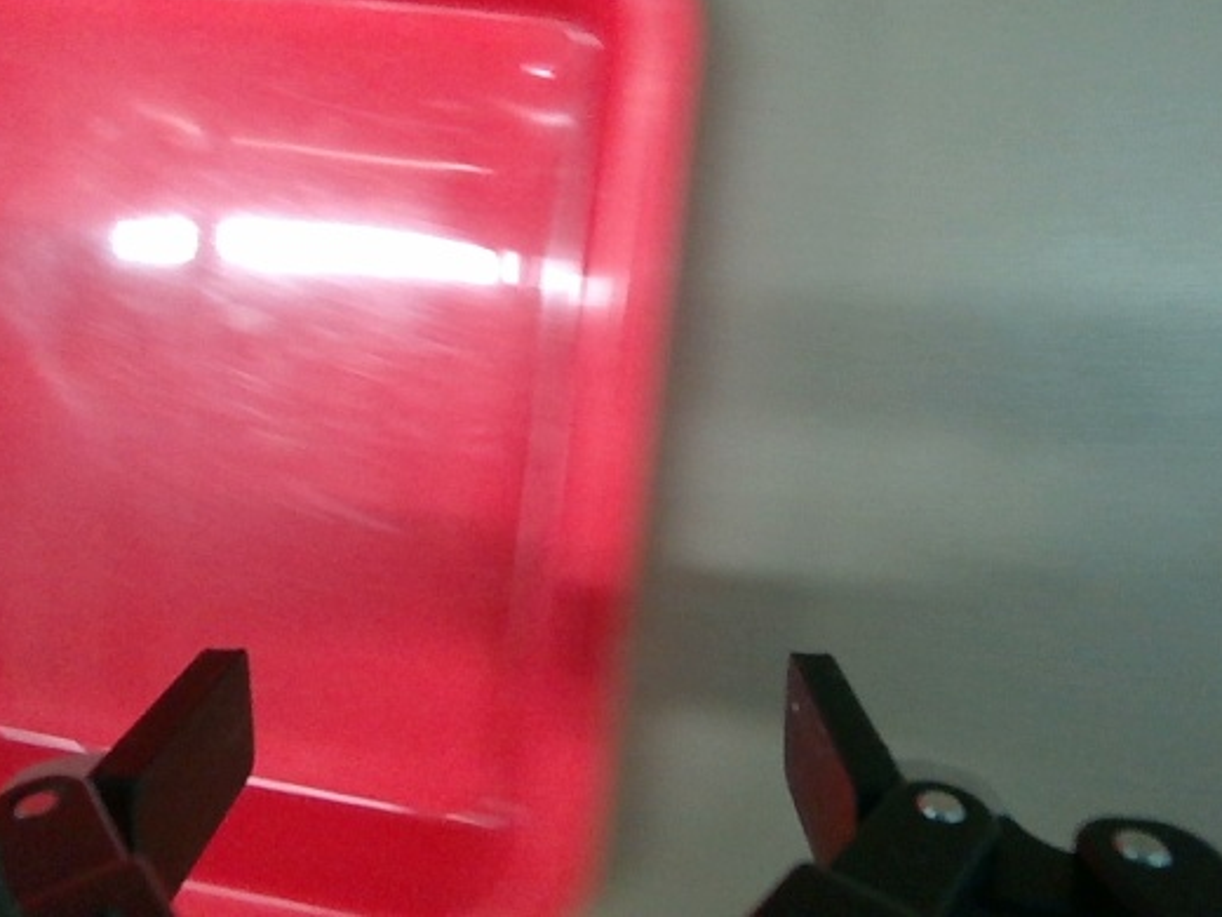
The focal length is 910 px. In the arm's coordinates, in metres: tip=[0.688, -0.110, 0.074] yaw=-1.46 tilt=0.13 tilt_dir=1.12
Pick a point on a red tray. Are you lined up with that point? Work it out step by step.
Red tray: pixel (252, 175)
Going straight down, the gripper lands at: (558, 619)
Gap right in the picture ≈ -0.084 m
Gap up in the picture ≈ 0.112 m
Picture right, in the arm's axes = (cos(yaw), sin(yaw)) = (cos(-1.46), sin(-1.46)) = (0.111, -0.994)
Picture up, in the arm's axes = (-sin(yaw), cos(yaw)) = (0.994, 0.111)
Move = gap right * picture right + gap up * picture up = -0.084 * (0.111, -0.994) + 0.112 * (0.994, 0.111) = (0.102, 0.096) m
Goal = tip + move = (0.688, -0.110) + (0.102, 0.096) = (0.790, -0.014) m
Length of the move = sqrt(0.102^2 + 0.096^2) = 0.140 m
Lined up (within 0.02 m)? 0.140 >= 0.02, so no
